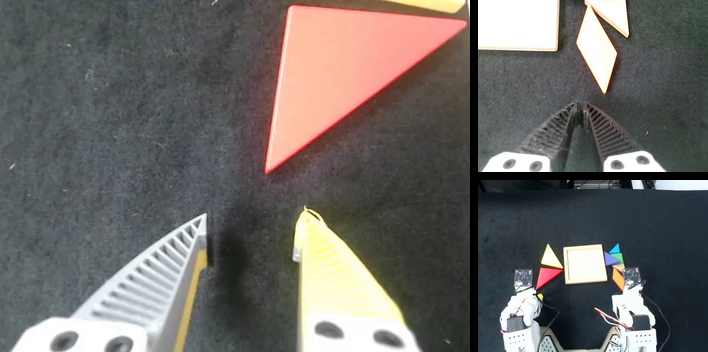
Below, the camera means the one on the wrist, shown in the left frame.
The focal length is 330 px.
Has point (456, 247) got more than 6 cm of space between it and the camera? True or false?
True
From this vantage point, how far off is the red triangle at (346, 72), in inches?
5.0 in
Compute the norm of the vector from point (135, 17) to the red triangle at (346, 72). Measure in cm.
9.5 cm
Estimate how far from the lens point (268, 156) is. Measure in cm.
13.8 cm
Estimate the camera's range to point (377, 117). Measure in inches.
5.3 in
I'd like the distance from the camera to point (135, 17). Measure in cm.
15.1 cm
